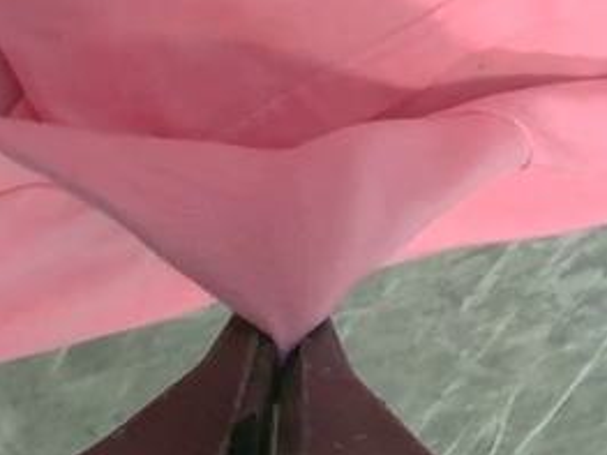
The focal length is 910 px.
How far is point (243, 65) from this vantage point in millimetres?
249

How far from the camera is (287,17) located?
24.8cm

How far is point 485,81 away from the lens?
0.296 meters

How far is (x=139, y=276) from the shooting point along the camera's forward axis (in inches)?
10.64

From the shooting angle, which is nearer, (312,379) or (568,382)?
(312,379)

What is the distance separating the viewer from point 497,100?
29.6 cm

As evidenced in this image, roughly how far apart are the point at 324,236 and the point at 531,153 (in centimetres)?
17.6

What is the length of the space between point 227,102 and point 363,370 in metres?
0.144

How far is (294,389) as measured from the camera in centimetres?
10.3

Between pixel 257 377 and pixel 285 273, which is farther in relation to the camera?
pixel 285 273

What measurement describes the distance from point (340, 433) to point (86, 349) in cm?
21.0

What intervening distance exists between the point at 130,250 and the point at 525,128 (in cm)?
13.7

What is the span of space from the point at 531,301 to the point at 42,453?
0.676ft

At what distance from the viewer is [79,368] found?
28.7 cm

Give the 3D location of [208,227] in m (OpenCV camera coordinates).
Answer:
(-0.016, 0.000, 0.151)

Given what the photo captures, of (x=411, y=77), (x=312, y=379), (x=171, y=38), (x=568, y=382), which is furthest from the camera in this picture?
(x=568, y=382)

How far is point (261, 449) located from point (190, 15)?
0.166m

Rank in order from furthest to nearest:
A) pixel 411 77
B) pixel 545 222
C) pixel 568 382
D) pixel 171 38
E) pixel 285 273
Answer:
pixel 568 382 → pixel 545 222 → pixel 411 77 → pixel 171 38 → pixel 285 273

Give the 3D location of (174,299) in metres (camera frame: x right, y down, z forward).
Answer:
(-0.040, 0.022, 0.282)

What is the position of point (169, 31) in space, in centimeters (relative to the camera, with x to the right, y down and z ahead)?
(-3.4, -5.1, 23.3)

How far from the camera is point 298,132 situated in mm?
269

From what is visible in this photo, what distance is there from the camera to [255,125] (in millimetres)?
260

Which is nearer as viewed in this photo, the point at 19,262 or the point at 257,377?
the point at 257,377
